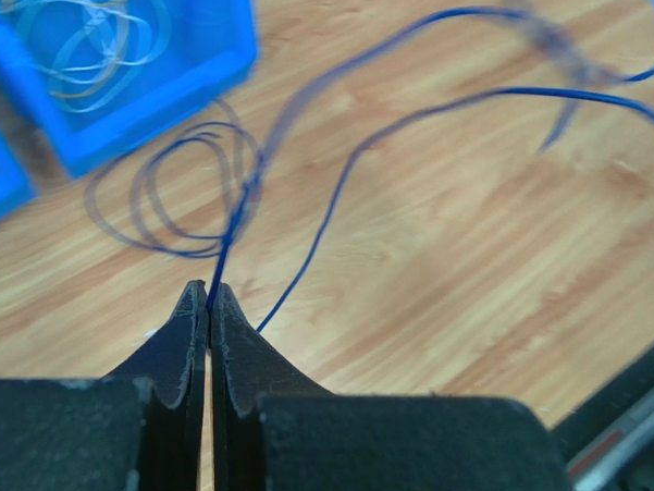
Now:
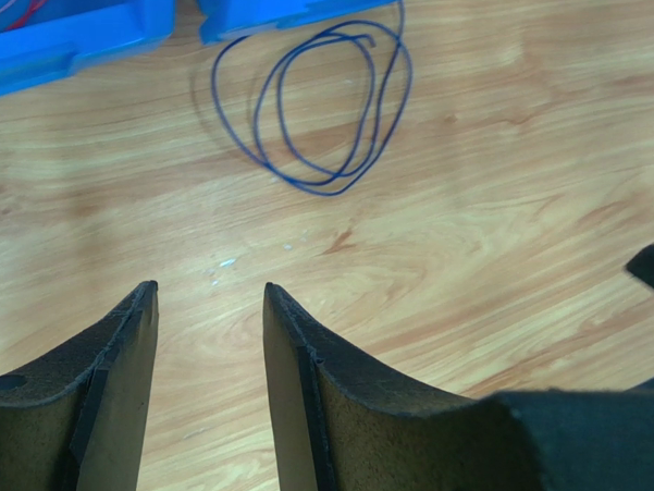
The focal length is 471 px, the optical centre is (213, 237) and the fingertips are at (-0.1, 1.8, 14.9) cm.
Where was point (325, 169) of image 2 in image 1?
[211, 236]
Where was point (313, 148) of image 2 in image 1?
[195, 224]
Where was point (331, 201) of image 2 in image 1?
[224, 259]
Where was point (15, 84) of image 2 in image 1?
out of view
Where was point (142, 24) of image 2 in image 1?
[3, 187]
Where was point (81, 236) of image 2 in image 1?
[27, 342]
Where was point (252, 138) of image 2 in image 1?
[140, 233]
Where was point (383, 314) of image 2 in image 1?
[314, 340]
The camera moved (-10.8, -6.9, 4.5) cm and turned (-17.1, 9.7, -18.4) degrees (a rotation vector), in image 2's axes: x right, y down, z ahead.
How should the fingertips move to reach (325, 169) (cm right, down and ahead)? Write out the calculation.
Match in image 1: (211, 236)
Lens distortion: small
With the camera's turn undone = (211, 236) rotated by (17.1, -9.7, 18.4) degrees = (153, 78)
Disparity in x = 153 - 325 = -172 px
Pixels from centre = 153 - 213 = -60 px
Depth = (focal length * move right - pixels from centre * move ahead) / disparity = (471 * (-10.8) - (-60) * 4.5) / (-172) = (-5086.8 - (-270)) / (-172) = -4816.8 / (-172) = 28.0 cm
Right of the camera = (x - centre x) * depth / focal length = (325 - 213) * 28.0 / 471 = 6.7 cm
Down from the camera = (y - centre y) * depth / focal length = (169 - 237) * 28.0 / 471 = -4.0 cm
Offset = (right, down, depth) - fingertips = (6.7, -4.0, 28.0) - (-0.1, 1.8, 14.9) = (6.8, -5.8, 13.1) cm
Would the fingertips close on that exact spot? no
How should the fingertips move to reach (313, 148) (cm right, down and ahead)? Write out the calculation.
Match in image 1: (195, 224)
Lens distortion: small
With the camera's turn undone = (195, 224) rotated by (17.1, -9.7, 18.4) degrees = (141, 59)
Disparity in x = 141 - 313 = -172 px
Pixels from centre = 141 - 213 = -72 px
Depth = (focal length * move right - pixels from centre * move ahead) / disparity = (471 * (-10.8) - (-72) * 4.5) / (-172) = (-5086.8 - (-324)) / (-172) = -4762.8 / (-172) = 27.7 cm
Right of the camera = (x - centre x) * depth / focal length = (313 - 213) * 27.7 / 471 = 5.9 cm
Down from the camera = (y - centre y) * depth / focal length = (148 - 237) * 27.7 / 471 = -5.2 cm
Offset = (right, down, depth) - fingertips = (5.9, -5.2, 27.7) - (-0.1, 1.8, 14.9) = (6.0, -7.0, 12.8) cm
Would the fingertips close on that exact spot? no
